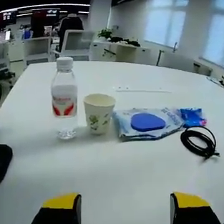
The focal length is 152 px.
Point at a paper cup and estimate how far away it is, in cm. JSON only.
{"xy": [99, 112], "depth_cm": 31.7}
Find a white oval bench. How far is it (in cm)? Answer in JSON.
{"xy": [129, 172], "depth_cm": 28.1}
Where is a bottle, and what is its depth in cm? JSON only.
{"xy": [64, 97], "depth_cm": 26.5}
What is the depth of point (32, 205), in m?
0.18
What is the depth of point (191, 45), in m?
2.66
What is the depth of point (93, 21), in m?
4.96
